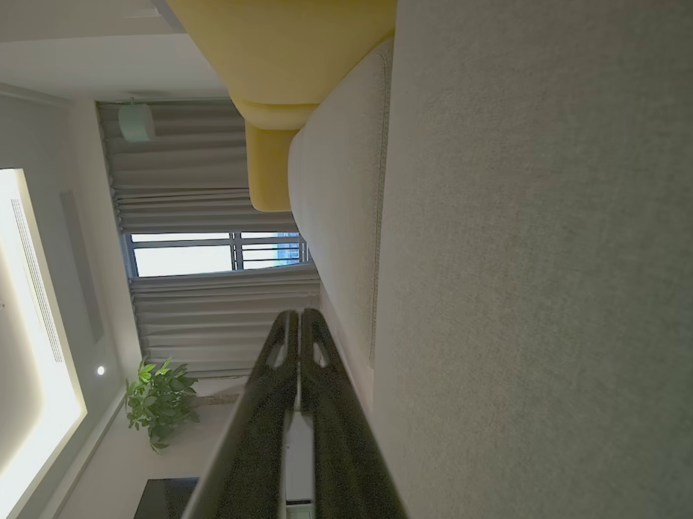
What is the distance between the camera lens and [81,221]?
330.9cm

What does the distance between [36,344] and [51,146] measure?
5.491ft

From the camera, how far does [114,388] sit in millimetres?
3682

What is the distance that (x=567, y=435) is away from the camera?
0.500 feet

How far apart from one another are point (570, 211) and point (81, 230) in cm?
413.2

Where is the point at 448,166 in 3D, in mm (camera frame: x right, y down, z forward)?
(63, -58, 246)

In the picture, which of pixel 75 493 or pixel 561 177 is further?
pixel 75 493

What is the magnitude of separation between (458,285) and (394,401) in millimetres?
162

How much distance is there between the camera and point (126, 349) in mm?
3784

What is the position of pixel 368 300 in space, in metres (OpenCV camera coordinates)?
(0.036, 0.069, 0.629)

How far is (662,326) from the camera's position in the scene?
12.1cm

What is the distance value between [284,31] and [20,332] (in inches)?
124.08

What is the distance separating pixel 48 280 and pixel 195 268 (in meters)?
1.455

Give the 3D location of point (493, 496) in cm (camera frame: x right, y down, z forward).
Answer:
(7.8, 12.6, 19.4)

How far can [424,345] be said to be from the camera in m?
0.276

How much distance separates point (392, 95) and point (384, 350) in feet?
0.849

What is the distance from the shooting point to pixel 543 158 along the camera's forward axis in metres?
0.168

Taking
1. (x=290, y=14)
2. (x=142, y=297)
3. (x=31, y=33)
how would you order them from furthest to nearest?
(x=142, y=297) → (x=31, y=33) → (x=290, y=14)

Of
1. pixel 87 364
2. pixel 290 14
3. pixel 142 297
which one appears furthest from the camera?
pixel 142 297

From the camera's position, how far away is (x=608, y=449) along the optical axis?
0.136 meters

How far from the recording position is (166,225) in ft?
11.856

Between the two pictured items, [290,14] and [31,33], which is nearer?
[290,14]

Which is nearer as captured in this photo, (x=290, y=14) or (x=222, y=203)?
(x=290, y=14)
